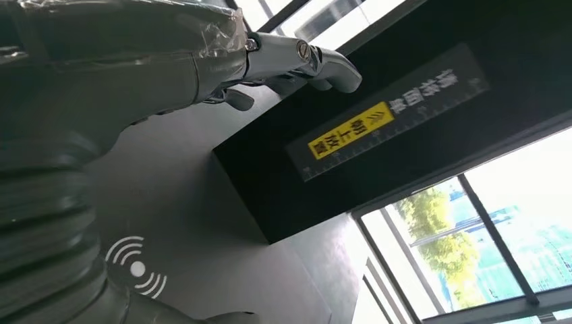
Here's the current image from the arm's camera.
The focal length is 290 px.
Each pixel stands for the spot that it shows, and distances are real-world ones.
* **Euclidean distance point 542,33 to point 96,196:** 0.385 metres
* **camera-to-point 96,196 distance:** 0.230 metres
* **estimated depth of point 133,131:** 0.286 metres
* **point 542,33 z distance from camera:** 0.237 metres
